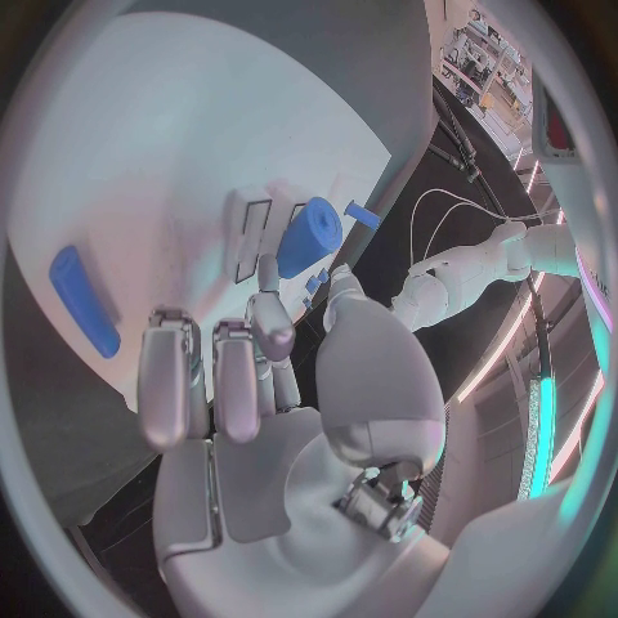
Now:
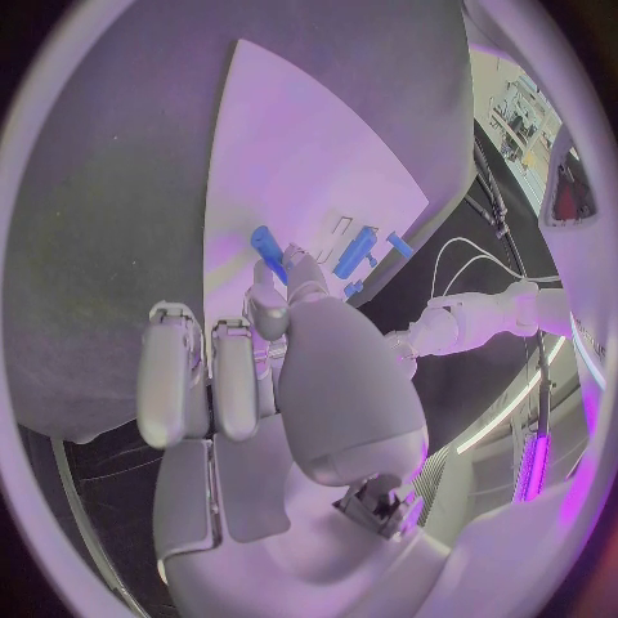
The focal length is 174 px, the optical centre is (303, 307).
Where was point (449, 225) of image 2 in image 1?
[416, 181]
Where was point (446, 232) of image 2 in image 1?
[412, 189]
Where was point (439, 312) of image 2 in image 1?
[424, 278]
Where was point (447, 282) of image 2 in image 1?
[426, 242]
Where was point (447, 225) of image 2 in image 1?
[413, 181]
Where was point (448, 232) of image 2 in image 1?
[415, 188]
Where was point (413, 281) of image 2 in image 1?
[387, 249]
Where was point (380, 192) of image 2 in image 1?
[317, 149]
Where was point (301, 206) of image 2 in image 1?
[171, 214]
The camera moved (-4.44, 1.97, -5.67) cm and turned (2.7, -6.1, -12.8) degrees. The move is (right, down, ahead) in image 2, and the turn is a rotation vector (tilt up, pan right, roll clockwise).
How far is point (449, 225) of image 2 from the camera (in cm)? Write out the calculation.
Match in image 1: (416, 181)
Lens distortion: too large to triangulate
Depth ≈ 52.8 cm
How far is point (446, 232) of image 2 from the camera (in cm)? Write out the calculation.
Match in image 1: (412, 189)
Lens distortion: too large to triangulate
Depth ≈ 54.6 cm
